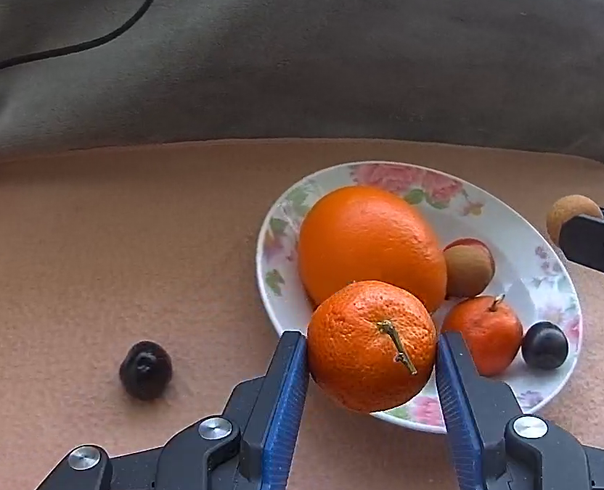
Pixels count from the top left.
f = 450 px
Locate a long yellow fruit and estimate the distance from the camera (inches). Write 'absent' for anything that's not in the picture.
absent
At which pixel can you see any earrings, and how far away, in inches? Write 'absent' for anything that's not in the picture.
absent
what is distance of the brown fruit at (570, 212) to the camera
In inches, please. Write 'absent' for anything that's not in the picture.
6.1 inches.
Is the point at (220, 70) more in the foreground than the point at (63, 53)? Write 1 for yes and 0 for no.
0
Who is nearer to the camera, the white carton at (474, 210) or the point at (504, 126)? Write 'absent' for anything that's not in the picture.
absent
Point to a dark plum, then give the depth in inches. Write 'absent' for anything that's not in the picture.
(147, 370), 6.7 inches
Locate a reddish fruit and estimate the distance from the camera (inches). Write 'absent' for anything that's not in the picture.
(467, 264), 8.2 inches
